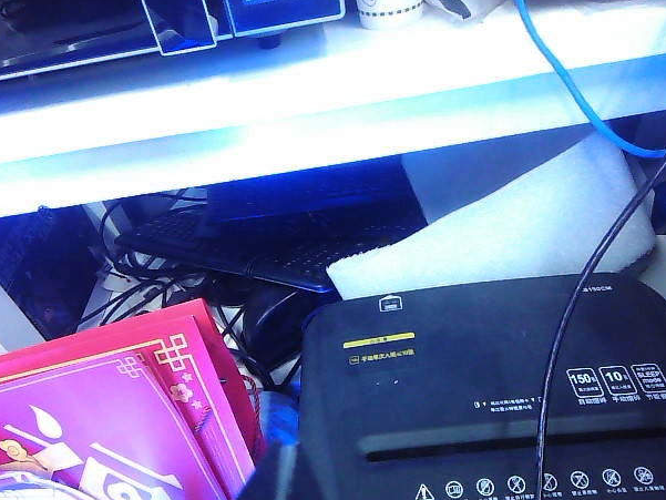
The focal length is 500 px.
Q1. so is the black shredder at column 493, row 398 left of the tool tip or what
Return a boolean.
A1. false

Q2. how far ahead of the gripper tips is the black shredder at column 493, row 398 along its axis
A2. 21.8 cm

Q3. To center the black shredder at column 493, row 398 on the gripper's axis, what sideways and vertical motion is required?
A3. right: 13.0 cm / down: 22.4 cm

